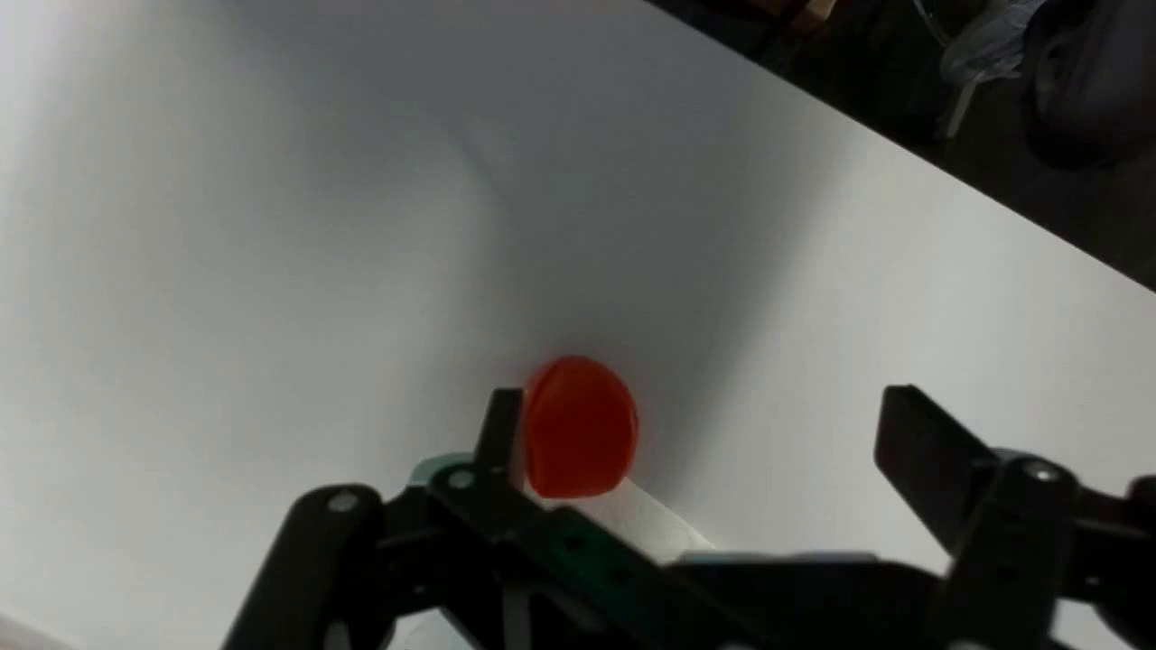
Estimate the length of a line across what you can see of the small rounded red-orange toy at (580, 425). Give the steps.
True size ~ 5.9 cm
Endpoints: (580, 356), (580, 496)
Size in pixels = 496 - 356 = 140 px
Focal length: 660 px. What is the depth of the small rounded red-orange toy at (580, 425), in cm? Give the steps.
Distance = focal length * true size / size in pixels = 660 * 5.9 / 140 = 27.8 cm
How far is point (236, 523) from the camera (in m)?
0.290
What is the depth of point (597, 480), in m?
0.269
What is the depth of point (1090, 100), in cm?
70.2
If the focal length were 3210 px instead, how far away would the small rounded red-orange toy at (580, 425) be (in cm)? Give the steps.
Distance = focal length * true size / size in pixels = 3210 * 5.9 / 140 = 135.3 cm
